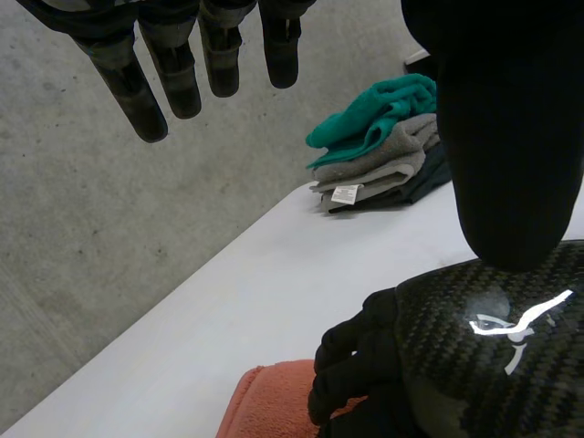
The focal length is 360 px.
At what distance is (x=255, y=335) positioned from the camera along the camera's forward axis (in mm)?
413

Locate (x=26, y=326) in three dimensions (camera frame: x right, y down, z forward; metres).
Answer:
(-0.388, 0.151, 0.515)

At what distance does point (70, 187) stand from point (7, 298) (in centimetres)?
18.6

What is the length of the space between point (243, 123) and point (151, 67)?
0.238 metres

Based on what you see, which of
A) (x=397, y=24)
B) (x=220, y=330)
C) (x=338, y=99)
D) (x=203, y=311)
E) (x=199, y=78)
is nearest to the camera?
(x=220, y=330)

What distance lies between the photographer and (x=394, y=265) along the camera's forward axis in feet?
1.372

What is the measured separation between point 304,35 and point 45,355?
1026 mm

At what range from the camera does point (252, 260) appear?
634 millimetres

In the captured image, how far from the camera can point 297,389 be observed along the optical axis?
0.243 metres

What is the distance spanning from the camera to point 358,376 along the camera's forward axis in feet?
0.542

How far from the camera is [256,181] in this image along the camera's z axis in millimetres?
878

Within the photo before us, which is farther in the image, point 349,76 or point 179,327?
point 349,76

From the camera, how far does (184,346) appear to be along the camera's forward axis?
46.3 centimetres

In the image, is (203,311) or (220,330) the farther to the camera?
(203,311)

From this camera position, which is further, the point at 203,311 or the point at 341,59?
the point at 341,59

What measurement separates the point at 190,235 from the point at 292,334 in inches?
16.23

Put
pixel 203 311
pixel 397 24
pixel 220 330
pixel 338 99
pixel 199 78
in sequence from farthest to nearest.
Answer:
pixel 397 24 > pixel 338 99 > pixel 199 78 > pixel 203 311 > pixel 220 330

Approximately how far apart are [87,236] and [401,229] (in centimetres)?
49.7

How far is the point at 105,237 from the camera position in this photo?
608mm

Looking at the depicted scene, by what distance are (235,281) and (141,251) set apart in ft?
0.659

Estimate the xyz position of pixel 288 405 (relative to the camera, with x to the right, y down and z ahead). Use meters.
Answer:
(-0.003, 0.121, 0.234)

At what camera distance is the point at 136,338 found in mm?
559

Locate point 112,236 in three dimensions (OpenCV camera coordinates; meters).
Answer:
(-0.312, 0.026, 0.617)
